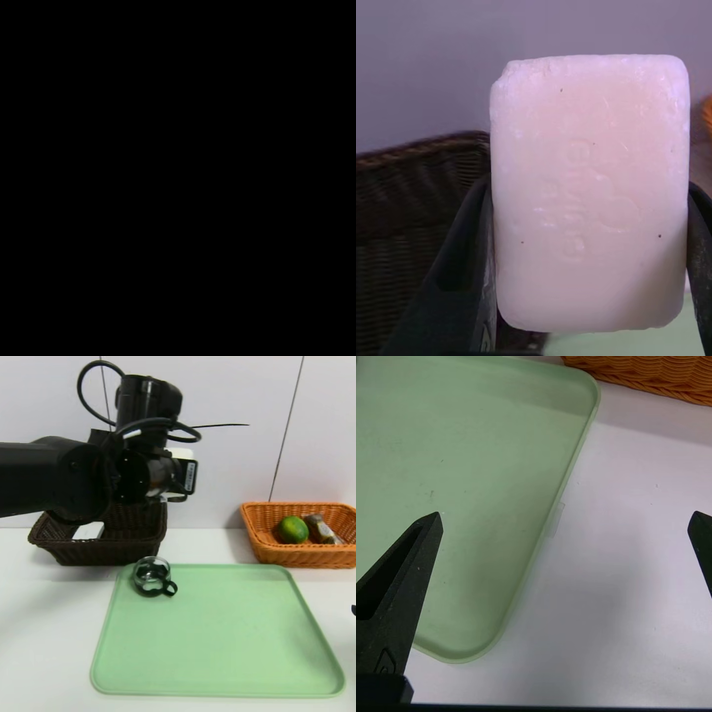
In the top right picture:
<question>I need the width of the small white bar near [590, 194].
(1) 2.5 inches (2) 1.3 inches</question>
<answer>(1) 2.5 inches</answer>
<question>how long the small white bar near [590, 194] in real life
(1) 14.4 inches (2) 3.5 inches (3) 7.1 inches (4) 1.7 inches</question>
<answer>(2) 3.5 inches</answer>
